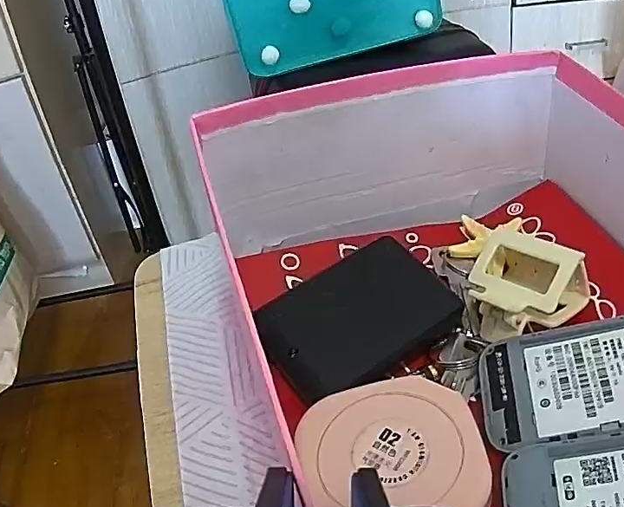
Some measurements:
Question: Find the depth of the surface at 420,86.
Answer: Around 32.7 centimetres

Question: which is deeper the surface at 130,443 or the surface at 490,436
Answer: The surface at 130,443

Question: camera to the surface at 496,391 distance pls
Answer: Around 27.1 centimetres

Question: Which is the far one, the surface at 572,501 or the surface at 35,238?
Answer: The surface at 35,238

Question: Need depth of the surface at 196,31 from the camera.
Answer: Around 100.7 centimetres

